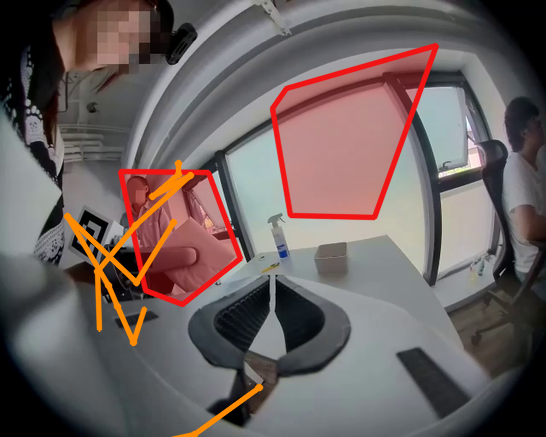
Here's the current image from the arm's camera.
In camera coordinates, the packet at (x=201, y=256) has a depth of 0.16 meters.
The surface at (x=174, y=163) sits 1.24 meters from the camera.
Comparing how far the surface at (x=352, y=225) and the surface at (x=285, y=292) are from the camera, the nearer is the surface at (x=285, y=292).
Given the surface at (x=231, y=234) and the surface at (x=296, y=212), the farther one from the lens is the surface at (x=231, y=234).
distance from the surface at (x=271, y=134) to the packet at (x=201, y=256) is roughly 1.19 meters
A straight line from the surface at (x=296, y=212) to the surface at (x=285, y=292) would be 1.02 meters long.
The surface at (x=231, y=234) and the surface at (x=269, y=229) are 0.45 meters apart.
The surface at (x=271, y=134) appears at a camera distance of 1.04 meters.
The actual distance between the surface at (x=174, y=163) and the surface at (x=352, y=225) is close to 1.94 meters.
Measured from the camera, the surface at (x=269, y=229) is 1.23 meters away.
